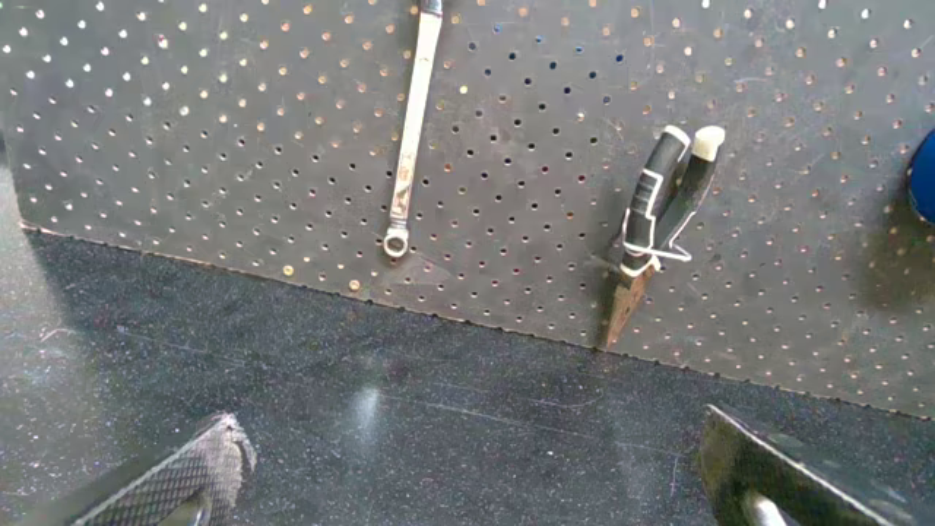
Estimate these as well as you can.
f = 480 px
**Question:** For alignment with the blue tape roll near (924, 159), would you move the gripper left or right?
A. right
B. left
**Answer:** A

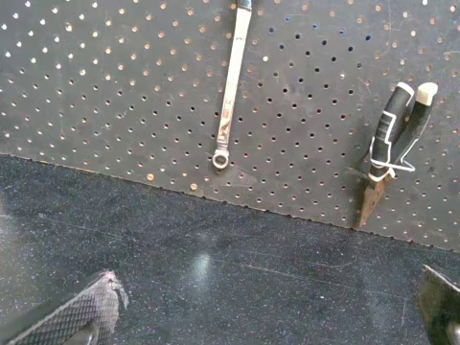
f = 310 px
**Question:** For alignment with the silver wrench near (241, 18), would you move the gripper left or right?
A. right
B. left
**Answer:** B

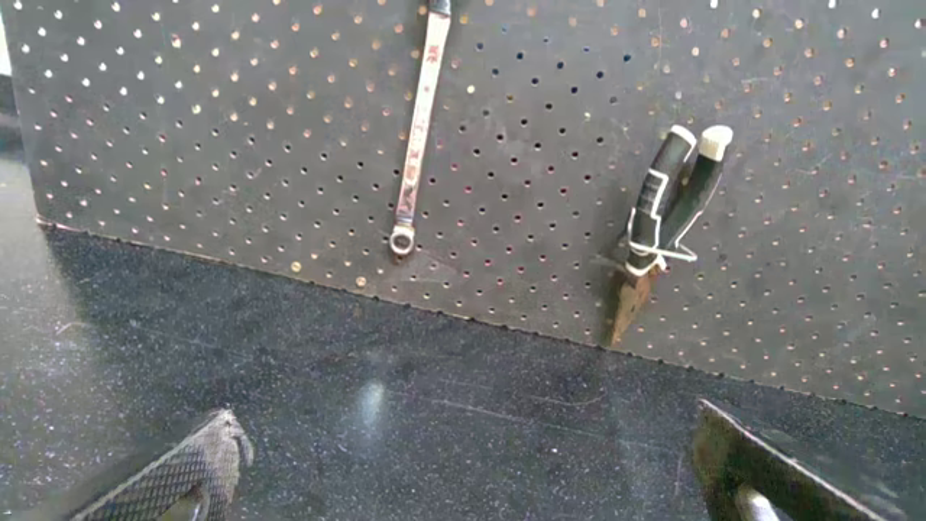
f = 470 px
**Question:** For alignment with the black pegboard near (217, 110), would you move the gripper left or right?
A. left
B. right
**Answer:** A

